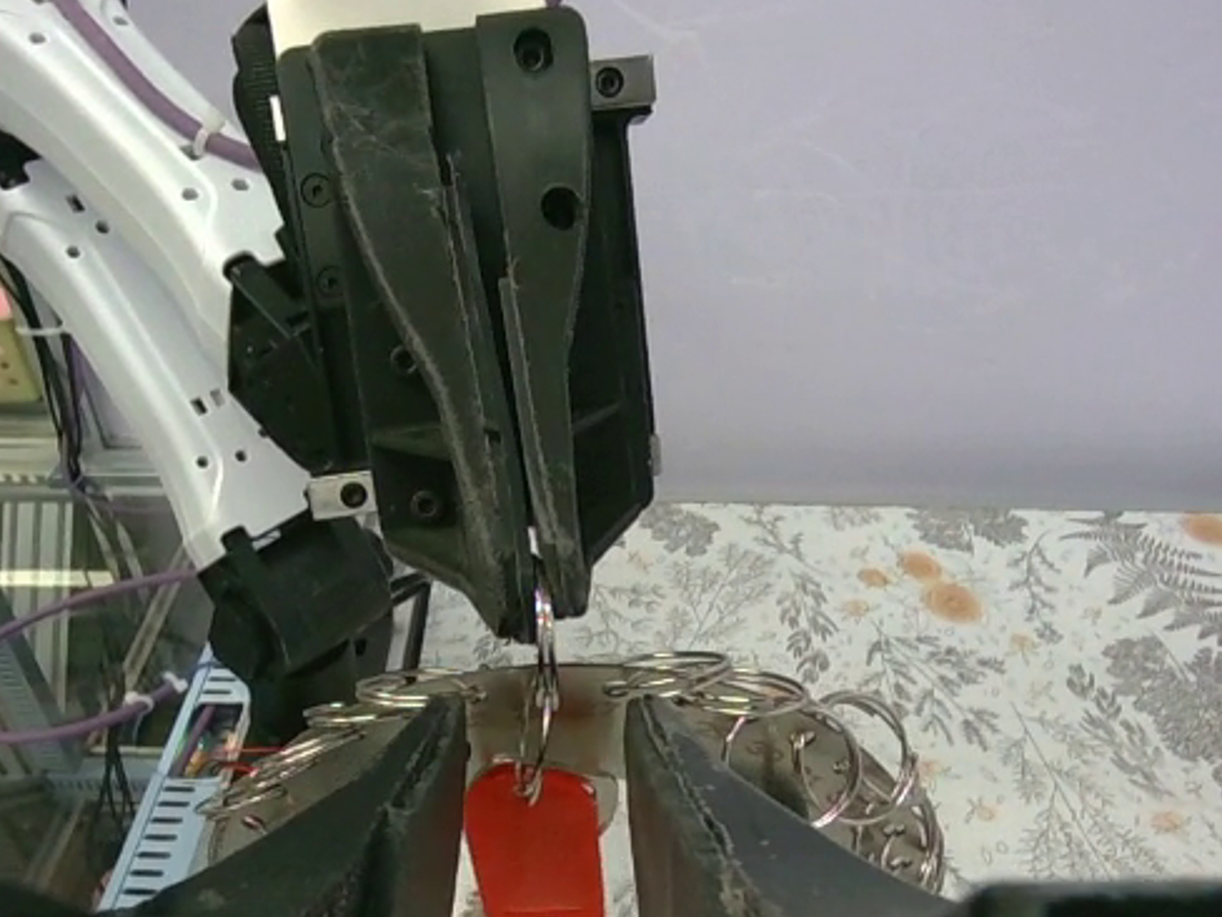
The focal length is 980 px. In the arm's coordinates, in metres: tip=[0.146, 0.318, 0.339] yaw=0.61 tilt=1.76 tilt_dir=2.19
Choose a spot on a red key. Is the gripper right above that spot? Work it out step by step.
Red key: at (534, 850)
Where the gripper would land: (547, 778)
Gap right in the picture ≈ -0.002 m
Gap up in the picture ≈ -0.006 m
Picture right, in the arm's axes = (cos(yaw), sin(yaw)) = (cos(0.61), sin(0.61)) = (0.820, 0.573)
Picture up, in the arm's axes = (-sin(yaw), cos(yaw)) = (-0.573, 0.820)
Move = gap right × picture right + gap up × picture up = -0.002 × (0.820, 0.573) + (-0.006) × (-0.573, 0.820) = (0.002, -0.006) m
Goal = tip + move = (0.146, 0.318) + (0.002, -0.006) = (0.148, 0.312) m
Length of the move = √(0.002² + (-0.006)²) = 0.006 m
Lined up (within 0.02 m)? 0.006 < 0.02, so yes
